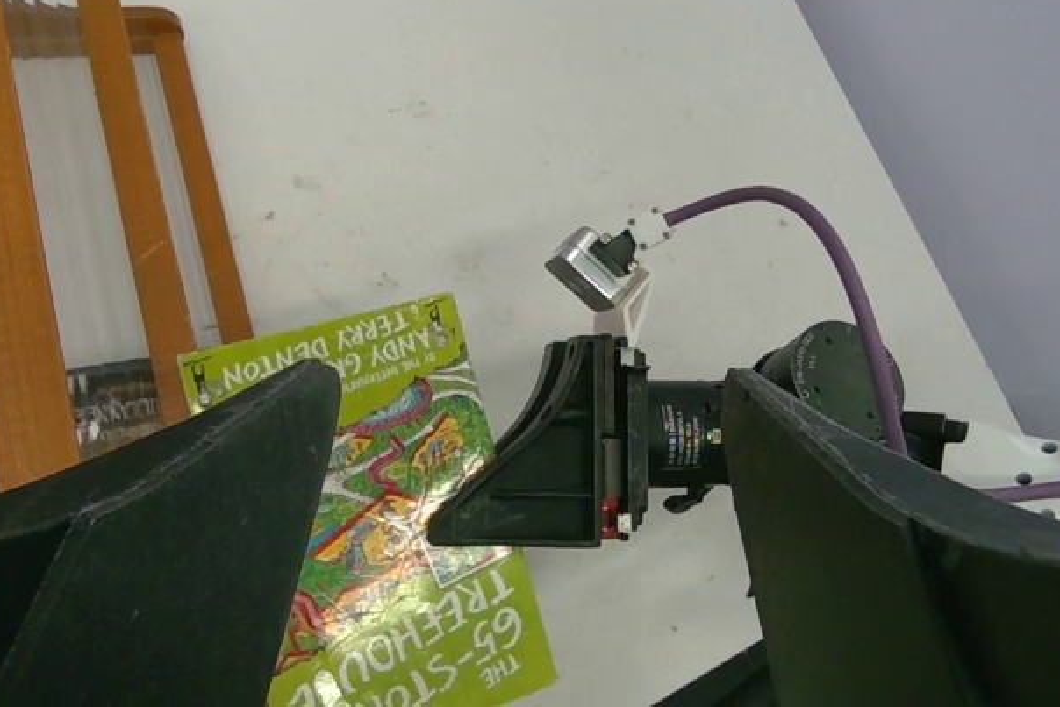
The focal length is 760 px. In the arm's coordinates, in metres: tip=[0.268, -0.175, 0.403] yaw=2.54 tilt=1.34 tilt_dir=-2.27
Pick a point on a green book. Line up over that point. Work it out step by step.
Green book: at (415, 614)
Spot straight below the gripper: (336, 531)
Gap right in the picture ≈ 0.040 m
Gap up in the picture ≈ -0.034 m
Picture right, in the arm's axes = (cos(yaw), sin(yaw)) = (cos(2.54), sin(2.54)) = (-0.824, 0.566)
Picture up, in the arm's axes = (-sin(yaw), cos(yaw)) = (-0.566, -0.824)
Move = gap right * picture right + gap up * picture up = 0.040 * (-0.824, 0.566) + (-0.034) * (-0.566, -0.824) = (-0.014, 0.051) m
Target = tip + move = (0.268, -0.175) + (-0.014, 0.051) = (0.254, -0.124) m
Distance to move = sqrt((-0.014)^2 + 0.051^2) = 0.053 m
Lined up before the move (within 0.02 m)? 0.053 >= 0.02, so no
